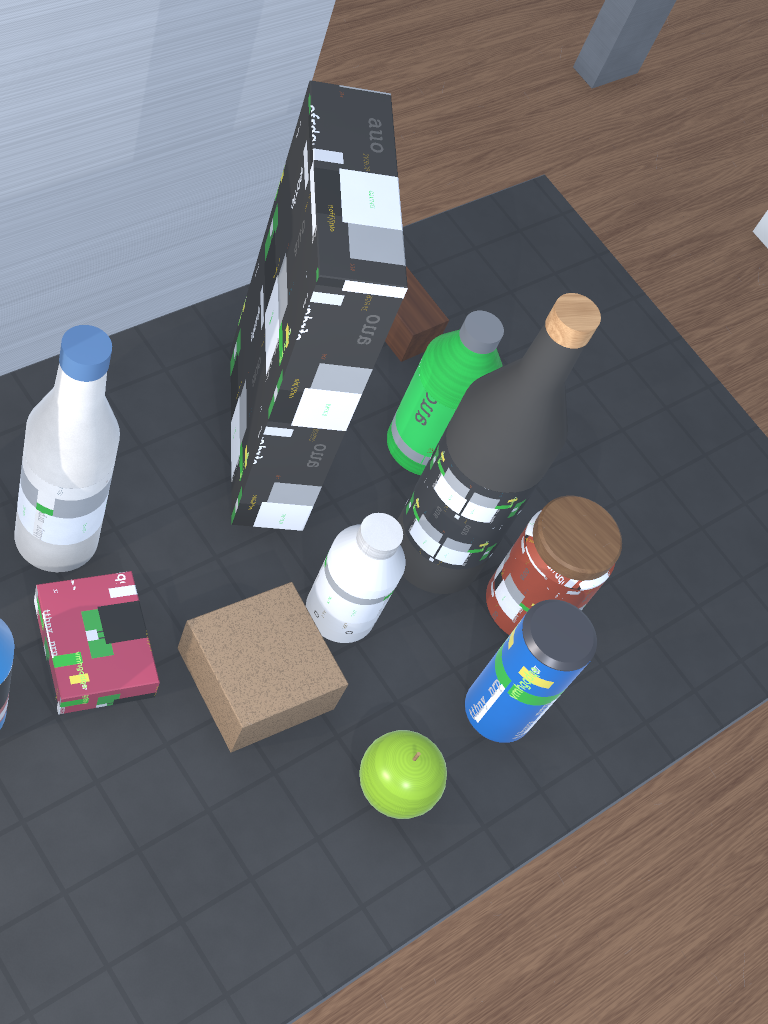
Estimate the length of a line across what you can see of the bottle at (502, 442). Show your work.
Actual size ≈ 7.4 cm
Edge pixels: (455, 411), (546, 471)
Apparent size = √((546 − 455)² + (471 − 411)²) = 109 px
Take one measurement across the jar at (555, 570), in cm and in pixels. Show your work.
Actual size ≈ 6.9 cm
Edge pixels: (515, 542), (592, 596)
Apparent size = √((592 − 515)² + (596 − 542)²) = 94 px
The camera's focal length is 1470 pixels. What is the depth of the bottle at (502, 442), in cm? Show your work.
Distance = focal length × actual size ÷ apparent size = 1470 × 7.4 ÷ 109 = 99.8 cm
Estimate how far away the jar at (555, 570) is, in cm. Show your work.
Distance = focal length × actual size ÷ apparent size = 1470 × 6.9 ÷ 94 = 107.9 cm
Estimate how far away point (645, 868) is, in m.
2.096
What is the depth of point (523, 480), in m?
0.995
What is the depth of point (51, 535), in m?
1.008
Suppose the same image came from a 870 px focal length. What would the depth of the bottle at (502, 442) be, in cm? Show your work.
Distance = focal length × actual size ÷ apparent size = 870 × 7.4 ÷ 109 = 59.1 cm
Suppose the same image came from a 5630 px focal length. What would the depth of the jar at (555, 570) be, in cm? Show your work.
Distance = focal length × actual size ÷ apparent size = 5630 × 6.9 ÷ 94 = 413.3 cm
